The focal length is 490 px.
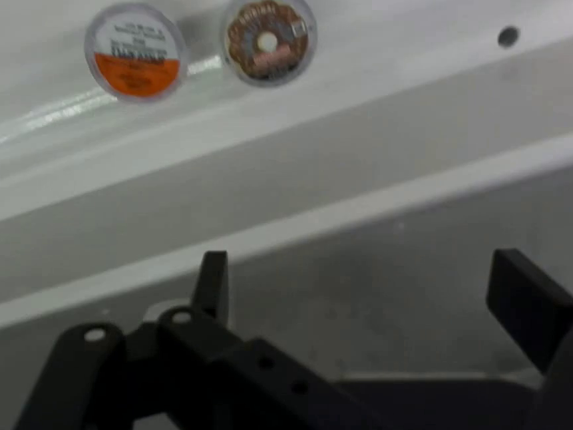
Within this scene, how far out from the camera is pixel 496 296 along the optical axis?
0.158m

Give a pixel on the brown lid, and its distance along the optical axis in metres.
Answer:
(269, 33), 0.236 metres

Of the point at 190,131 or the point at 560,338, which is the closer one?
the point at 560,338

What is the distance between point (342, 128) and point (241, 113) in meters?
0.065

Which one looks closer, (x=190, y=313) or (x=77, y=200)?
(x=190, y=313)

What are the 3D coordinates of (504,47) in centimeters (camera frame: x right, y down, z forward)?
(13.3, -10.2, 30.3)

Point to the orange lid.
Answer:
(137, 74)

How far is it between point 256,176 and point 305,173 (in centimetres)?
3.3

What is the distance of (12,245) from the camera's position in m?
0.322

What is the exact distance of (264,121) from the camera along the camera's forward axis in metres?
0.314

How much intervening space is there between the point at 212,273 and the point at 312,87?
19.5 centimetres

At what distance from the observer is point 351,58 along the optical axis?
296 millimetres

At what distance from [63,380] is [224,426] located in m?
0.033

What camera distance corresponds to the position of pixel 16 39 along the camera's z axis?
26.8 cm

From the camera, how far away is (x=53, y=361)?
0.098 m

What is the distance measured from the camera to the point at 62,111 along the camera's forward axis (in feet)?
0.965

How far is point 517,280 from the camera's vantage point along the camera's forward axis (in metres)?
0.144

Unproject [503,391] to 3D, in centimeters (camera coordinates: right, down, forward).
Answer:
(4.1, 3.4, 9.4)

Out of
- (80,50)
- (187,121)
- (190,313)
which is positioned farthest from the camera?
(187,121)
